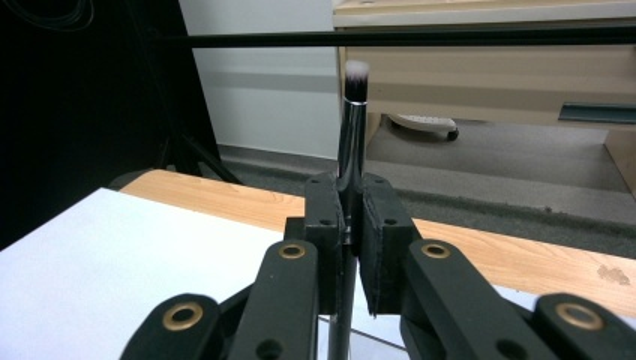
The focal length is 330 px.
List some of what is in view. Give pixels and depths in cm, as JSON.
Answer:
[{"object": "slim make-up brush", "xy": [353, 113], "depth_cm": 8.9}]

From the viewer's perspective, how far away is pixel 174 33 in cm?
131.4

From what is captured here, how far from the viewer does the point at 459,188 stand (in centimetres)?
143.7

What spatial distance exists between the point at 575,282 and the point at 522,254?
5.2 centimetres

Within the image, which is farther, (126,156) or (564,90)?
(126,156)

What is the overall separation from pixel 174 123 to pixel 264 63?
0.490 m

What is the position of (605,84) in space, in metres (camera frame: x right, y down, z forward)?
(0.947, -0.313, 1.065)

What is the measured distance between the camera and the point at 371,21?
1.139m

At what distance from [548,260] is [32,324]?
546mm

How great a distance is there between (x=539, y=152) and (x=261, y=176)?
4.588ft

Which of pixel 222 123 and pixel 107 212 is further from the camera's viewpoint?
pixel 222 123

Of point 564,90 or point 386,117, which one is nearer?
point 564,90

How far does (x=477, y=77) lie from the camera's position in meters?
1.198

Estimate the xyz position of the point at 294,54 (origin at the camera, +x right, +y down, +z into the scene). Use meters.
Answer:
(-0.095, -0.534, 1.391)

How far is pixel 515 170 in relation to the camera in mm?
1507

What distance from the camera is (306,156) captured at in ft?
5.459

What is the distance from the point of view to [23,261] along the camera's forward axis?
1.344 ft

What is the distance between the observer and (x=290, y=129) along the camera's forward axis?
5.268ft
